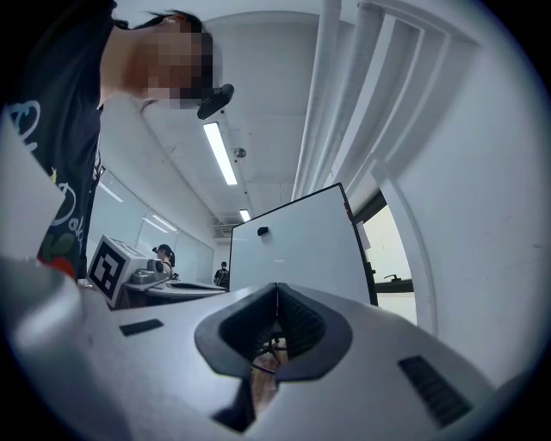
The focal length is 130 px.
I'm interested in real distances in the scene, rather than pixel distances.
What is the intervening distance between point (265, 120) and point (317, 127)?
58.83 inches

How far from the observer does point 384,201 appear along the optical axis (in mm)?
1046

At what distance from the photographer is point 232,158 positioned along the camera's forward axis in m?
2.47

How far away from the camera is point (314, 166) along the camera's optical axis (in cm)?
117.0

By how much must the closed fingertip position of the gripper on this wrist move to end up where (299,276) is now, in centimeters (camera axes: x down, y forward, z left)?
(33.8, 73.5, -16.1)

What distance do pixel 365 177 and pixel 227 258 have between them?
4562 mm

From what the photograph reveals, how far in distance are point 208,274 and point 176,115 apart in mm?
4343

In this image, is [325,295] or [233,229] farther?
[233,229]

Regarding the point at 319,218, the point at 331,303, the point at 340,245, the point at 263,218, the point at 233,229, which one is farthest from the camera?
the point at 233,229

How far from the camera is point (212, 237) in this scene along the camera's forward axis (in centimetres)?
435.3

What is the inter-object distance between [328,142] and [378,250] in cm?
120.8

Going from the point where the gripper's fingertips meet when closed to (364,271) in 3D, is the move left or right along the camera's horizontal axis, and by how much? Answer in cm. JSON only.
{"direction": "right", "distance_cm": 50.2}

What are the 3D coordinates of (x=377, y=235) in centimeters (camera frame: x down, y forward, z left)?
(17.9, 120.0, -109.5)

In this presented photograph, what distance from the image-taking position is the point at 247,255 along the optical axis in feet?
3.89

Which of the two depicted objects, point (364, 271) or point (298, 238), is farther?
point (298, 238)

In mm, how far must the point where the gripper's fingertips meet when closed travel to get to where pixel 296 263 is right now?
833

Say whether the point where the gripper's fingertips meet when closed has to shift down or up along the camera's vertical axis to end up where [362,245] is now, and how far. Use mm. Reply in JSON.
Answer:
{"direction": "down", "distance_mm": 102}

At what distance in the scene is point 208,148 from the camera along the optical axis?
87.70 inches

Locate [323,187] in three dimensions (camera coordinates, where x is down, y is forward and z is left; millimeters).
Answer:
(-358, 1392, -523)

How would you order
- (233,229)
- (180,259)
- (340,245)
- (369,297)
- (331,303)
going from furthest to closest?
(180,259) > (233,229) > (340,245) > (369,297) > (331,303)

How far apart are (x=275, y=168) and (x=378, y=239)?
236.5cm

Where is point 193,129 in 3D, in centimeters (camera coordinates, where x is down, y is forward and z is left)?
(-161.5, 182.9, 150.5)

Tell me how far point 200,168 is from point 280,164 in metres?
1.85

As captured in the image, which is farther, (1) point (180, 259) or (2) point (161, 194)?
(1) point (180, 259)

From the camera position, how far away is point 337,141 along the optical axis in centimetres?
87.9

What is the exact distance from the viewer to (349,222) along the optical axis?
0.77 m

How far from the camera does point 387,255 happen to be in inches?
41.71
